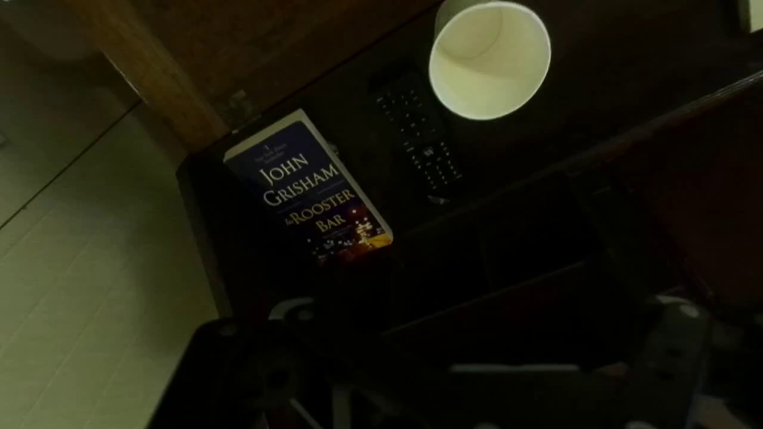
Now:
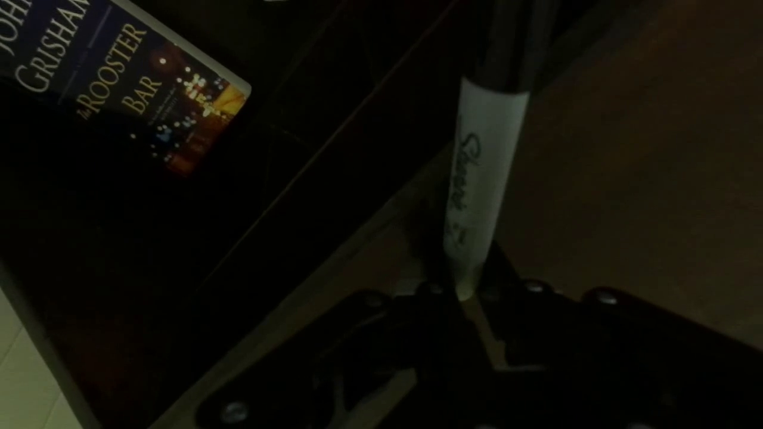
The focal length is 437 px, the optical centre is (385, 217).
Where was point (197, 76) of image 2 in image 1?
[368, 223]
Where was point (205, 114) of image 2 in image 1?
[360, 242]
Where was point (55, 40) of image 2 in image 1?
[300, 185]
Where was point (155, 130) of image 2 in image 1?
[325, 241]
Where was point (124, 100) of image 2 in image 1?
[317, 222]
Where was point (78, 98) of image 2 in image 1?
[292, 214]
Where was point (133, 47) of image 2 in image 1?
[342, 201]
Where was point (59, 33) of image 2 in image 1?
[305, 183]
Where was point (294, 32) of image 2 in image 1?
[433, 212]
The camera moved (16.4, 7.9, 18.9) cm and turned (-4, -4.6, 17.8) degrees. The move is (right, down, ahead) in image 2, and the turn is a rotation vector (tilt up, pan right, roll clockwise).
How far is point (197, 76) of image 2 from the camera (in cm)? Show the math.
Same point in image 1: (368, 223)
Lens distortion: small
Corrected for the turn = (368, 223) rotated by (4, 4.6, -17.8) degrees = (400, 192)
Parallax in x = 400 − 197 = 203 px
Pixels from centre = 400 − 385 = 15 px
Depth = (focal length × move right − pixels from centre × move ahead) ÷ parallax = (437 × 16.4 − 15 × 18.9) ÷ 203 = (7166.8 − 283.5) ÷ 203 = 6883.3 ÷ 203 = 33.9 cm
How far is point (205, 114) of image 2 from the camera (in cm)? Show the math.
Same point in image 1: (360, 242)
Lens distortion: small
Corrected for the turn = (360, 242) rotated by (4, 4.6, -17.8) degrees = (399, 213)
Parallax in x = 399 − 205 = 194 px
Pixels from centre = 399 − 385 = 14 px
Depth = (focal length × move right − pixels from centre × move ahead) ÷ parallax = (437 × 16.4 − 14 × 18.9) ÷ 194 = (7166.8 − 264.6) ÷ 194 = 6902.2 ÷ 194 = 35.6 cm
